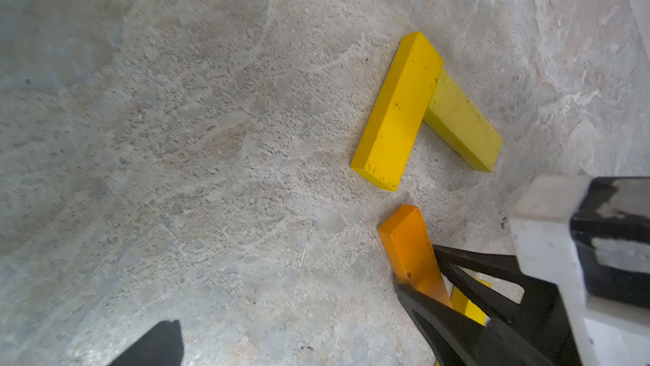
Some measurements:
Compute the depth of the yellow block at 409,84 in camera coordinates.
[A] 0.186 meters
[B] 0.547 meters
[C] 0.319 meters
A

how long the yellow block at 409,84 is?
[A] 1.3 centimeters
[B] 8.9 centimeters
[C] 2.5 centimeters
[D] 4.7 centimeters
B

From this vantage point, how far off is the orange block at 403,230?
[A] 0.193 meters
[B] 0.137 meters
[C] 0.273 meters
A

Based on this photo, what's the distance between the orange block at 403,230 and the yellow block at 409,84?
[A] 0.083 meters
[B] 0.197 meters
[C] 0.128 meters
A

